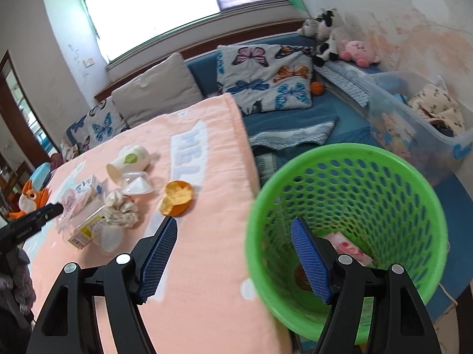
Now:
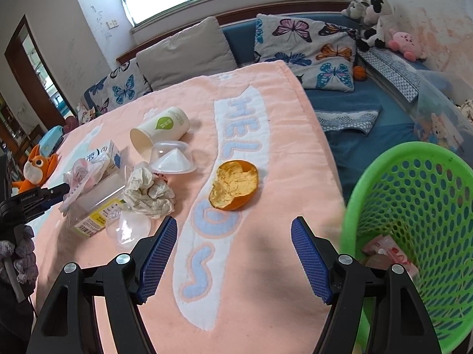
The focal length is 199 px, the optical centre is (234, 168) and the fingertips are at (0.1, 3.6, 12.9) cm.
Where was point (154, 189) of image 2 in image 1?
[123, 205]
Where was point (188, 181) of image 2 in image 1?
[148, 200]
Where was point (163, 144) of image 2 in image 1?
[130, 174]
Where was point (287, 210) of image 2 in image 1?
[212, 212]
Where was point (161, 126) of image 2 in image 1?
[128, 160]
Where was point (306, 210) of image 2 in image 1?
[225, 211]
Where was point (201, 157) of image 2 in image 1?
[158, 182]
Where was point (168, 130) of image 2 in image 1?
[133, 163]
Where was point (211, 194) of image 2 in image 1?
[161, 206]
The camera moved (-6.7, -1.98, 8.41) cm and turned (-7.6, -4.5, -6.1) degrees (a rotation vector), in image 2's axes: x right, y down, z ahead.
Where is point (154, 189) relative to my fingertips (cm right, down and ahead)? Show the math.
Match in image 1: (123, 205)
Lens distortion: too large to triangulate
Depth ≈ 21.2 cm
Right of the camera ≈ -9.1 cm
Down from the camera ≈ 2.4 cm
Offset = (right, down, depth) − fingertips = (-9.1, 2.4, 21.2) − (0.1, 3.6, 12.9) = (-9.2, -1.2, 8.3) cm
Between the fingers? no
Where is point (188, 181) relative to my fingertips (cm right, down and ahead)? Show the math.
Match in image 1: (148, 200)
Lens distortion: too large to triangulate
Depth ≈ 25.7 cm
Right of the camera = (x − centre x) × depth / focal length = (188 − 234) × 25.7 / 199 = -5.9 cm
Down from the camera = (y − centre y) × depth / focal length = (181 − 168) × 25.7 / 199 = 1.7 cm
Offset = (right, down, depth) − fingertips = (-5.9, 1.7, 25.7) − (0.1, 3.6, 12.9) = (-6.0, -1.9, 12.8) cm
Between the fingers? no
